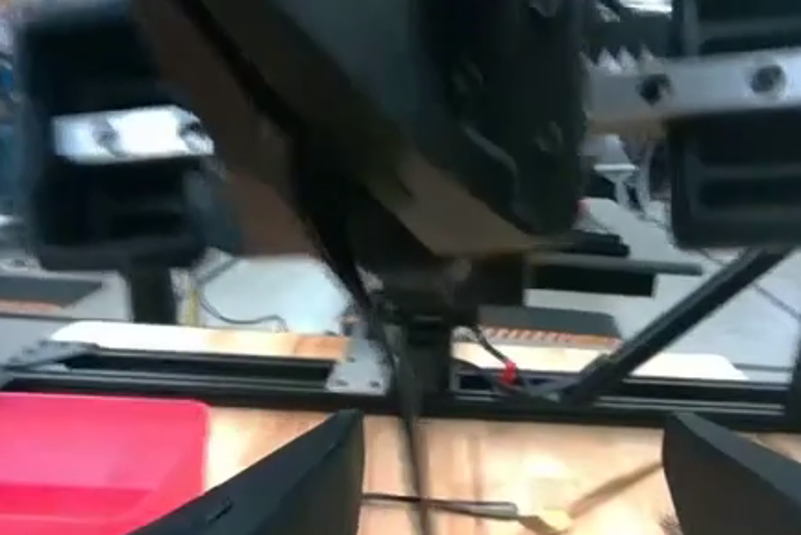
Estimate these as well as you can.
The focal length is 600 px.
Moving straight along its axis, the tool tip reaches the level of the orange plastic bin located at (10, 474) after 25.2 centimeters.
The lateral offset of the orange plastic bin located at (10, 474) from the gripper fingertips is 32.3 centimeters to the left.
